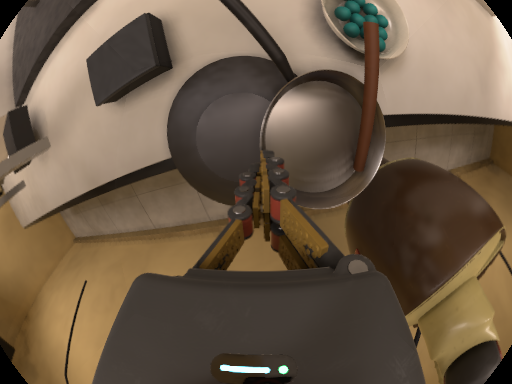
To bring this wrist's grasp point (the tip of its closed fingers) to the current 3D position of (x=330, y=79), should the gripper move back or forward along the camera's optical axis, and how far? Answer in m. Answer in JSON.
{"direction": "forward", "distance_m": 0.071}

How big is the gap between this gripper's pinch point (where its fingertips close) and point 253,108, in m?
0.163

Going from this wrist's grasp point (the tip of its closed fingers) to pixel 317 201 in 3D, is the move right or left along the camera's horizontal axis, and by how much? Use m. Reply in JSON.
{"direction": "right", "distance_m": 0.111}

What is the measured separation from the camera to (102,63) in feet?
0.586

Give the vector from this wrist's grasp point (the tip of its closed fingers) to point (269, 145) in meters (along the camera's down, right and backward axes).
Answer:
(-0.065, 0.017, -0.125)

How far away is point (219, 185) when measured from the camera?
0.353 m

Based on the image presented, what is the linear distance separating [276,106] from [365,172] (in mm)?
216

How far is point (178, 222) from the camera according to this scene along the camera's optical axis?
145.0cm

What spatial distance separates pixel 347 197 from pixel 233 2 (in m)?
0.370

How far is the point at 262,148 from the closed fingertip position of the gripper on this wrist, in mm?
103

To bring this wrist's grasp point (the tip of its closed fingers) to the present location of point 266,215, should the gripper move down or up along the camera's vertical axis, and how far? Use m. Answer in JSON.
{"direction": "down", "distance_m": 0.029}

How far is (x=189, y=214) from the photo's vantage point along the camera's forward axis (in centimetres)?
139.9

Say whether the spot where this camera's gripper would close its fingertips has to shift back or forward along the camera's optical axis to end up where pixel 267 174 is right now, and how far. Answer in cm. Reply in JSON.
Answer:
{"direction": "back", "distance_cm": 3.6}

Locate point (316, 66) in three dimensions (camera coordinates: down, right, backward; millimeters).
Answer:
(-220, 106, -249)

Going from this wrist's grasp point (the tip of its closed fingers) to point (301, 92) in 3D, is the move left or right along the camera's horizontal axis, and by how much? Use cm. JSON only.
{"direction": "right", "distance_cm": 6.9}

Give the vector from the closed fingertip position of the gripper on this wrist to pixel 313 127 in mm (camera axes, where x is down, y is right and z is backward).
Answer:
(-99, 94, -118)

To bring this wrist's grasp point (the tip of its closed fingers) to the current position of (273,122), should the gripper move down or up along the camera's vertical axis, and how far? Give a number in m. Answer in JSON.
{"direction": "up", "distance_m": 0.100}

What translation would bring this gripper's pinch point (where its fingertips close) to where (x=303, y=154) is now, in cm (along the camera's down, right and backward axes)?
(-5.4, 7.9, -13.9)

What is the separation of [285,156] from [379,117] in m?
0.194

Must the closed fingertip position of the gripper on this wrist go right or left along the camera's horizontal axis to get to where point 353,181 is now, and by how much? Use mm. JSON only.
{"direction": "right", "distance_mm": 193}
